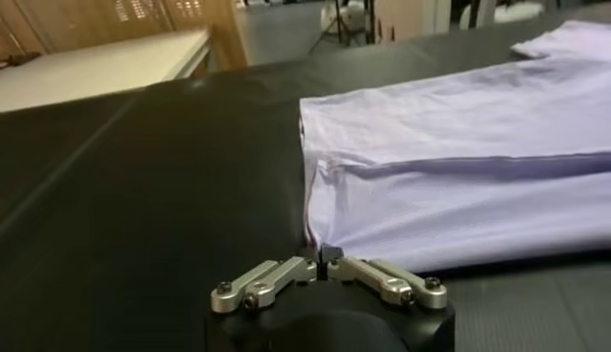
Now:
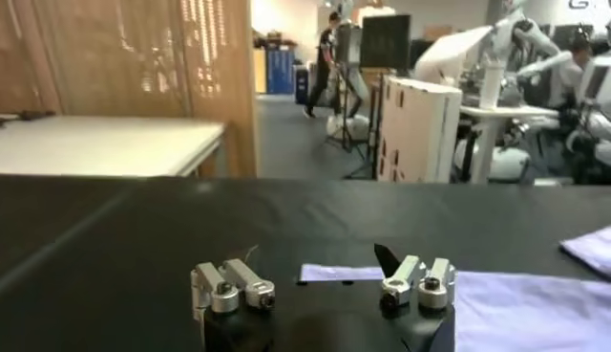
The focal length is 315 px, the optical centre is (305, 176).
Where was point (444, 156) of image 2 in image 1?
[440, 18]
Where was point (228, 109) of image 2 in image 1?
[208, 15]
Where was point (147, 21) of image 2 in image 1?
out of view
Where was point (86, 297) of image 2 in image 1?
[122, 172]
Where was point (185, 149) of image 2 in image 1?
[175, 58]
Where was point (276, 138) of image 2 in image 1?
[269, 45]
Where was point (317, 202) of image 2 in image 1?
[304, 73]
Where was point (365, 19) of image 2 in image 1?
out of view
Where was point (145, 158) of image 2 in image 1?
[139, 72]
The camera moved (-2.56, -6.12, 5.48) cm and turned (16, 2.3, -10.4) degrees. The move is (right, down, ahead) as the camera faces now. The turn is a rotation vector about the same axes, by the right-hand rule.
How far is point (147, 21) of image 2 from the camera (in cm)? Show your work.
In image 1: out of view, so can't triangulate
Depth by eye: about 118.0 cm
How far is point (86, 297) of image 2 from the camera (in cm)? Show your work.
In image 1: (122, 172)
Lens distortion: small
Corrected for the turn = (122, 172) rotated by (-16, -2.3, 10.4) degrees = (96, 226)
Parallax in y = 226 - 297 = -71 px
Pixels from centre = 226 - 176 = 50 px
Depth = (focal length * move down - pixels from centre * move ahead) / parallax = (315 * (-6.12) - 50 * 5.48) / (-71) = (-1927.8 - 274) / (-71) = -2201.8 / (-71) = 31.0 cm
